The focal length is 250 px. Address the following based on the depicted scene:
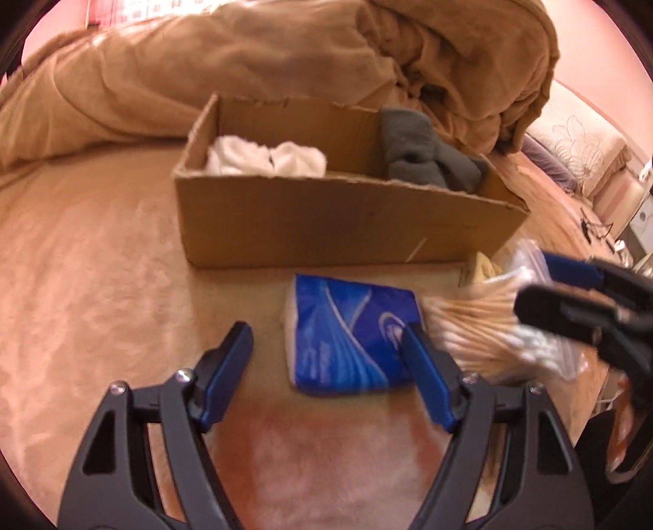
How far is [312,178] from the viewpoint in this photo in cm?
9.5

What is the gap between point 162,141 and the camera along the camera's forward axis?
0.22 metres

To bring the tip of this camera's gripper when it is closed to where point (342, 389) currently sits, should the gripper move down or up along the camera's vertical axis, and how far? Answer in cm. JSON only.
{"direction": "down", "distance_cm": 2.0}

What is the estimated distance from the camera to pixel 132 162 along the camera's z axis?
19.2 cm

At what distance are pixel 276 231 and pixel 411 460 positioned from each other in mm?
136

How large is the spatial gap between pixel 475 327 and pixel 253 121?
208 mm

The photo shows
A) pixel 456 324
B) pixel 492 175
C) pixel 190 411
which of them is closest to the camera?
pixel 190 411

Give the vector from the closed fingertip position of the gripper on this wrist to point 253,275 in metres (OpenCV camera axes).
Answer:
(-0.041, -0.028, 0.011)

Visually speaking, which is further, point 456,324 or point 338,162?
point 338,162

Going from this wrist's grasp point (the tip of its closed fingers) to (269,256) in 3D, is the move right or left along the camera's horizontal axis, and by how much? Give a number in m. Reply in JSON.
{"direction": "left", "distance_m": 0.030}

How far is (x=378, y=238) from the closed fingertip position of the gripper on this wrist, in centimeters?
5.9

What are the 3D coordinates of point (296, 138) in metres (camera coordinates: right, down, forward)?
(-0.024, -0.107, 0.194)

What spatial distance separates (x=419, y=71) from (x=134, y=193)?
0.38 m

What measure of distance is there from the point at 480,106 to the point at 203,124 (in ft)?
1.27

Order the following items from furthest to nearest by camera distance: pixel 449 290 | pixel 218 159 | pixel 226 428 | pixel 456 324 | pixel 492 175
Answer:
1. pixel 492 175
2. pixel 449 290
3. pixel 218 159
4. pixel 456 324
5. pixel 226 428

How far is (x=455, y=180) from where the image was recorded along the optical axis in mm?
190

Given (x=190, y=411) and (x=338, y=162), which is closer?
(x=190, y=411)

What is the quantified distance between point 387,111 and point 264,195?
0.506 ft

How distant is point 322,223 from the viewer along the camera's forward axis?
12.0 cm

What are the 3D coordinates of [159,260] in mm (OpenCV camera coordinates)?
(-104, -2, 133)

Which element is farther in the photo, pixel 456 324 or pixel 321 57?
pixel 321 57

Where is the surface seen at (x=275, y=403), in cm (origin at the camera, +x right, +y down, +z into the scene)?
(-2.2, 6.4, 10.1)

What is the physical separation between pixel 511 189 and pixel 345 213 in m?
0.18

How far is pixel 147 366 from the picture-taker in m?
0.09

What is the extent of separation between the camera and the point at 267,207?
4.07 inches

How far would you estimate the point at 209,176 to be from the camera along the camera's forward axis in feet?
0.27

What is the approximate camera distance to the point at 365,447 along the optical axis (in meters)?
0.09
